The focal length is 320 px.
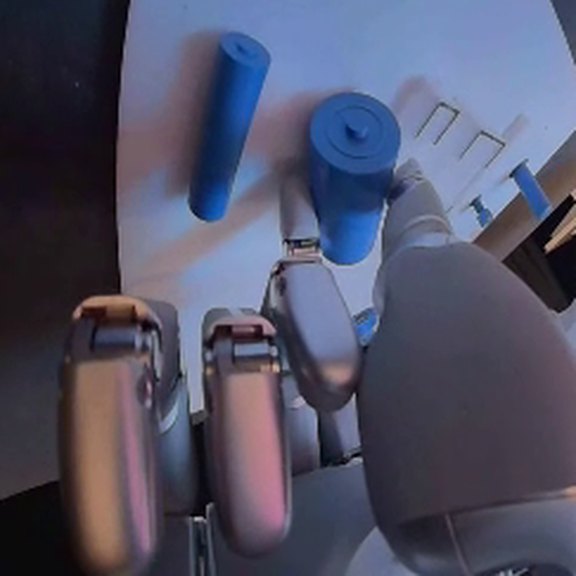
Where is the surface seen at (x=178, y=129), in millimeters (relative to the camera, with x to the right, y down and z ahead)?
(-36, -39, 96)

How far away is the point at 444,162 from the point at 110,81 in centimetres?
15.0

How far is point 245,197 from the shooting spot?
0.13m

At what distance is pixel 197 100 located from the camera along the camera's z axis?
91 millimetres

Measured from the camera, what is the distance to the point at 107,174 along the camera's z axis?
0.10 metres

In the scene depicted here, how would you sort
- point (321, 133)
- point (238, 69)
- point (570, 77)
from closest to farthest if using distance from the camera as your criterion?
point (238, 69)
point (321, 133)
point (570, 77)

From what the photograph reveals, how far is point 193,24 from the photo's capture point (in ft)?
0.24

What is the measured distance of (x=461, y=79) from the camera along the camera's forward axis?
0.407ft

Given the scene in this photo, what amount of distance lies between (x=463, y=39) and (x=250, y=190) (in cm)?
10.6

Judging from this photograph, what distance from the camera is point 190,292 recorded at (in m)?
0.17

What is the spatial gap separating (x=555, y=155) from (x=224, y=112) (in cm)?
37.8

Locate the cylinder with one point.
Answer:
[352, 171]

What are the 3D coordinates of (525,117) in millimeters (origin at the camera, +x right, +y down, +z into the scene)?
(164, -100, 171)

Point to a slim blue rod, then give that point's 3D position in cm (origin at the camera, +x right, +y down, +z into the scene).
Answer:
(226, 129), at (-1.8, -3.5, 8.6)

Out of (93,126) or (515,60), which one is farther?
(515,60)

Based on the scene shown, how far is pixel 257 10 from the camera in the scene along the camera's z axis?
77 millimetres

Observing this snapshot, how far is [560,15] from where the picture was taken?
10.5cm

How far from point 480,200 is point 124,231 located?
250mm

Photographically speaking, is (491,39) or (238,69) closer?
(238,69)
